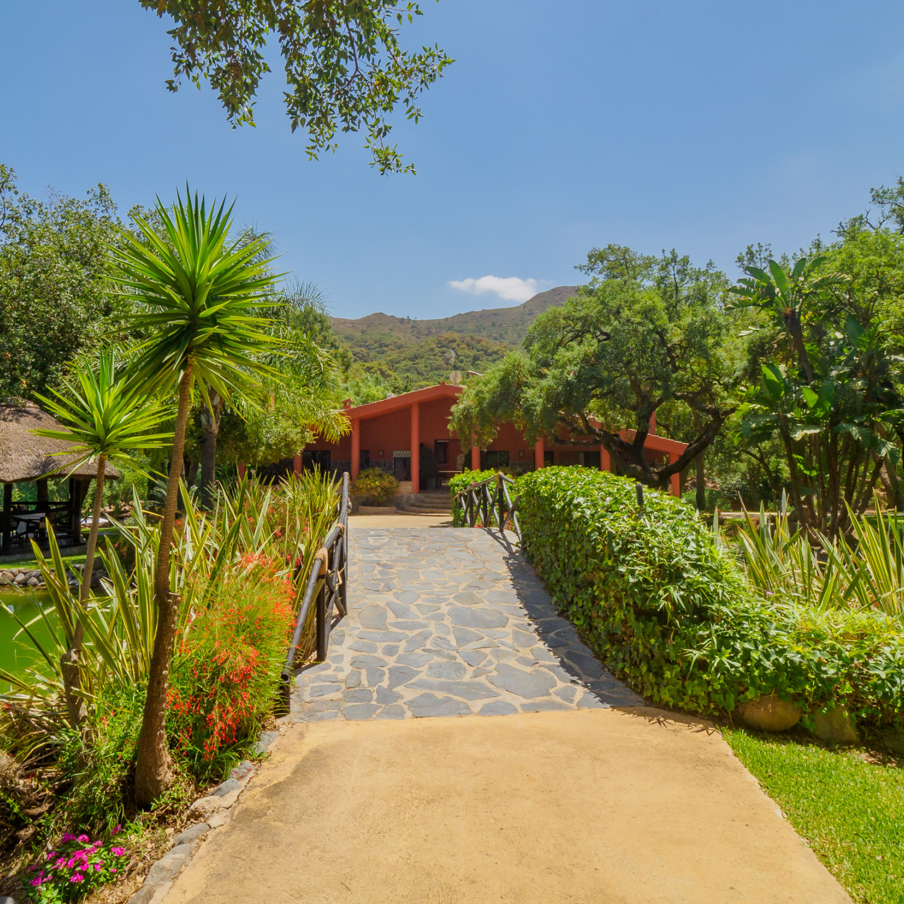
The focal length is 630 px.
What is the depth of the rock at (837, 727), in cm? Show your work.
Edge pixels: (807, 726), (856, 726)
Actual size: about 34.3 cm
Apparent size = 856 - 807 = 49 px
Depth = focal length * actual size / apparent size = 630 * 34.3 / 49 = 441.0 cm
